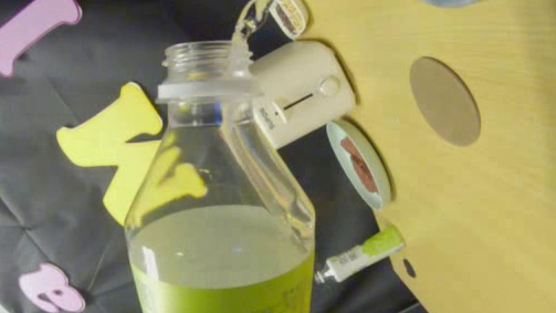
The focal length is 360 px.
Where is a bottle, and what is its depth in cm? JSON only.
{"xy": [220, 237], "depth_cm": 9.3}
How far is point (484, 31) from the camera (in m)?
0.19
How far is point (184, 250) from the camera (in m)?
0.09
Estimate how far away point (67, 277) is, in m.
1.01
